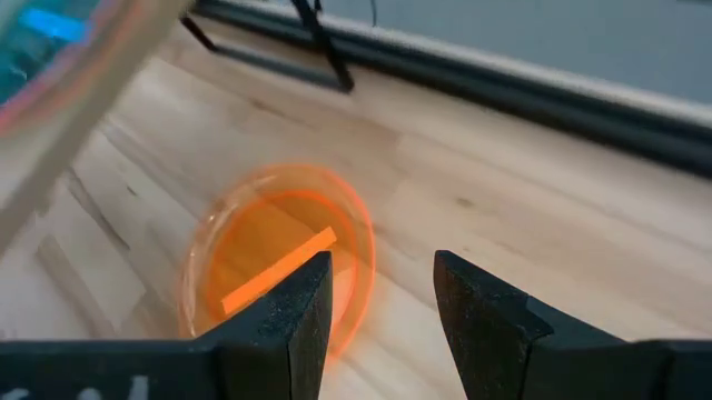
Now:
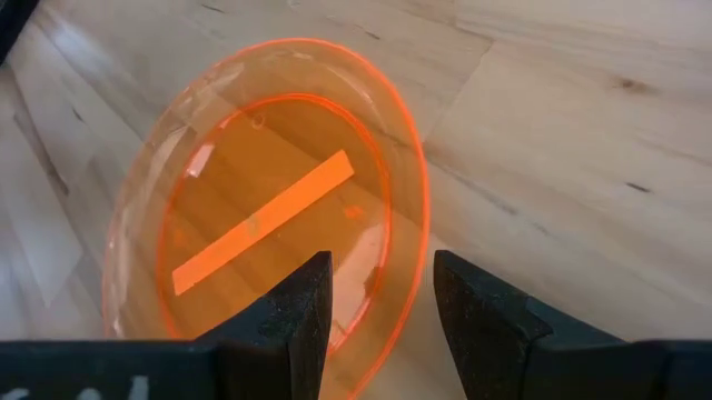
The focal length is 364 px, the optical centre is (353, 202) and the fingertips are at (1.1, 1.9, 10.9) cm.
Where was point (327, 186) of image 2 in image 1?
[321, 247]
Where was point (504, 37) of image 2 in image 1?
[414, 173]
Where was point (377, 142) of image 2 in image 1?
[350, 223]
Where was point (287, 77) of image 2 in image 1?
[296, 183]
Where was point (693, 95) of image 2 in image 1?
[492, 211]
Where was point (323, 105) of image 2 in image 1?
[317, 200]
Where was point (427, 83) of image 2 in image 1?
[375, 192]
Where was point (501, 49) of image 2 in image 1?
[412, 178]
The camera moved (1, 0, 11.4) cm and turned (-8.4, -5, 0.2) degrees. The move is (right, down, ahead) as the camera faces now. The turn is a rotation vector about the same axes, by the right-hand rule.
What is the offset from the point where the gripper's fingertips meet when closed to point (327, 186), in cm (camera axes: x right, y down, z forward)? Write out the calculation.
In image 1: (321, 247)
Lens distortion: small
Corrected for the turn = (321, 247) rotated by (8.4, 5, -0.2) degrees = (353, 193)
Disparity in x = 353 - 327 = 26 px
Pixels from centre = 353 - 353 = 0 px
Depth = (focal length · move right - pixels from centre · move ahead) / disparity = (364 · 1 - 0 · 11.4) / 26 = (364 - 0) / 26 = 364 / 26 = 14.0 cm
Right of the camera = (x - centre x) · depth / focal length = (327 - 353) · 14.0 / 364 = -1.0 cm
Down from the camera = (y - centre y) · depth / focal length = (186 - 202) · 14.0 / 364 = -0.6 cm
From the fingertips = (right, down, depth) - fingertips = (-1.0, -0.6, 14.0) - (1.1, 1.9, 10.9) = (-2.1, -2.5, 3.1) cm
Is that point where the fingertips would close? no
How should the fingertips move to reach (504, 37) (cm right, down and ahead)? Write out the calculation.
In image 1: (414, 173)
Lens distortion: small
Corrected for the turn = (414, 173) rotated by (8.4, 5, -0.2) degrees = (449, 117)
Disparity in y = 117 - 37 = 80 px
Pixels from centre = 117 - 202 = -85 px
Depth = (focal length · move down - pixels from centre · move ahead) / disparity = (364 · 0 - (-85) · 11.4) / 80 = (0 - (-969)) / 80 = 969 / 80 = 12.1 cm
Right of the camera = (x - centre x) · depth / focal length = (504 - 353) · 12.1 / 364 = 5.0 cm
Down from the camera = (y - centre y) · depth / focal length = (37 - 202) · 12.1 / 364 = -5.5 cm
From the fingertips = (right, down, depth) - fingertips = (5.0, -5.5, 12.1) - (1.1, 1.9, 10.9) = (3.9, -7.4, 1.2) cm
Is that point where the fingertips would close? no
